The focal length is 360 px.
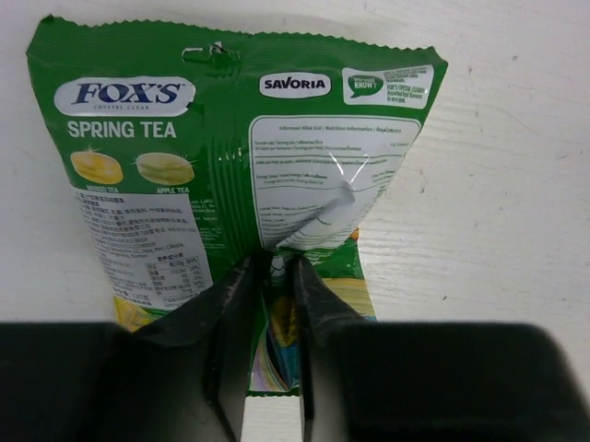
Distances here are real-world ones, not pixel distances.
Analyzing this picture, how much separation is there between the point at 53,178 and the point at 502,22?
0.655 feet

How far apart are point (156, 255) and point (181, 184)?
30 millimetres

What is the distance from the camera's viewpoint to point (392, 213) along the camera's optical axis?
0.17 metres

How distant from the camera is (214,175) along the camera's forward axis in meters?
0.11

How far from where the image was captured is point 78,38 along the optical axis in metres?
0.11

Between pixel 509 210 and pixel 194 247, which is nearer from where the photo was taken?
pixel 194 247

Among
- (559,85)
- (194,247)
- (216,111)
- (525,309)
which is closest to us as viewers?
(216,111)

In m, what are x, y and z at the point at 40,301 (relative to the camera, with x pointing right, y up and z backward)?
(-0.118, -0.037, -0.170)

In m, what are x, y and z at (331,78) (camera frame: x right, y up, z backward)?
(0.013, 0.042, -0.105)

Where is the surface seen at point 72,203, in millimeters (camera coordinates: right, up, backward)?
(-94, 9, -156)

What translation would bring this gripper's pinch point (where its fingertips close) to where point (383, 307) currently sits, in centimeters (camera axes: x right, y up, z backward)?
(5.6, -2.7, -4.1)

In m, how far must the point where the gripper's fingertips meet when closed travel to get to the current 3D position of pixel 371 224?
0.05

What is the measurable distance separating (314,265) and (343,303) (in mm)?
48

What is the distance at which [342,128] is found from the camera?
107mm

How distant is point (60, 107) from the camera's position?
10.4 cm

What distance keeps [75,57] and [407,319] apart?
0.608ft

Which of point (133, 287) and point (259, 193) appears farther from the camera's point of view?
point (133, 287)

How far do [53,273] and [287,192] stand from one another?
0.12 m

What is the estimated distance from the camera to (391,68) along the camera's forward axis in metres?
0.11

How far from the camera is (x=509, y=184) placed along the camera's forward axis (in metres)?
0.17

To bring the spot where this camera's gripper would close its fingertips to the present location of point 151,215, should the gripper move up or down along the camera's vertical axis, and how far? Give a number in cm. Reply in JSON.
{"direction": "up", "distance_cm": 2.0}

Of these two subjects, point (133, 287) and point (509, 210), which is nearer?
point (133, 287)

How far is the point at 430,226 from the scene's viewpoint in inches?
6.98

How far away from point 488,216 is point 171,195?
0.494ft

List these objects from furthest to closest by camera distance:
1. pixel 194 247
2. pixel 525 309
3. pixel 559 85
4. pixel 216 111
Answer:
pixel 525 309 → pixel 559 85 → pixel 194 247 → pixel 216 111

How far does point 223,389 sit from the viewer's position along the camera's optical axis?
0.08m

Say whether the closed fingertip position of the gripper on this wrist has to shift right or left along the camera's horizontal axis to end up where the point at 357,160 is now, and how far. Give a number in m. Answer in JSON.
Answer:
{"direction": "right", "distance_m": 0.027}
